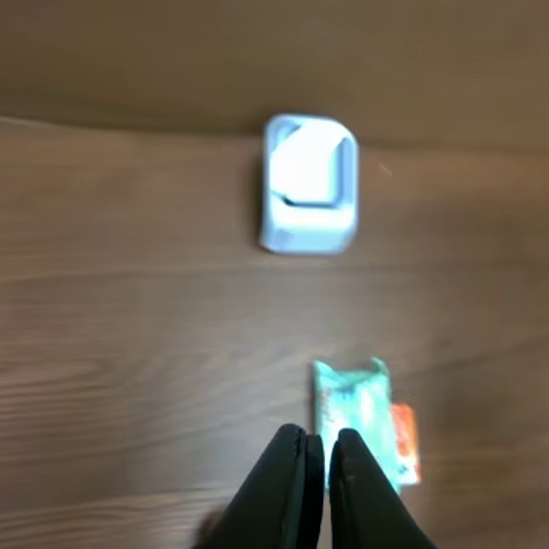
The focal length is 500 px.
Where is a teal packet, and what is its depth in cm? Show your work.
Pixel: (351, 389)
Opposite edges: (316, 430), (392, 423)
Apparent size = √((392 − 316)² + (430 − 423)²) = 76 px
Real size ≈ 7.4 cm
Depth = focal length × real size / apparent size = 500 × 7.4 / 76 = 48.7 cm
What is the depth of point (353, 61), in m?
0.494
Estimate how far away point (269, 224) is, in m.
0.504
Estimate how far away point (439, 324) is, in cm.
57.3
